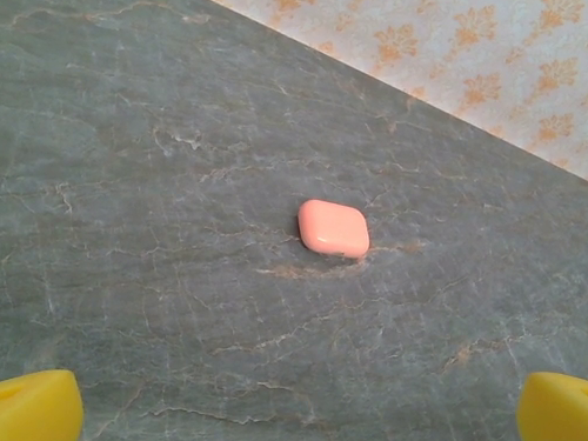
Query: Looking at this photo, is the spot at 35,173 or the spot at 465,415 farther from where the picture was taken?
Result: the spot at 465,415
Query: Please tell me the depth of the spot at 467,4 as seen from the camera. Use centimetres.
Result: roughly 52.6 cm
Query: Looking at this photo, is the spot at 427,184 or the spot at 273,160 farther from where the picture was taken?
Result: the spot at 427,184
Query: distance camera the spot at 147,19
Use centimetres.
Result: roughly 42.5 cm
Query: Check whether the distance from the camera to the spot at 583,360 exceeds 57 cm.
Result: no
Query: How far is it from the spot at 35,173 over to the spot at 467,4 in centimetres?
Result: roughly 48.3 cm
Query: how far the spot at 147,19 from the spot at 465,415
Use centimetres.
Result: roughly 43.0 cm
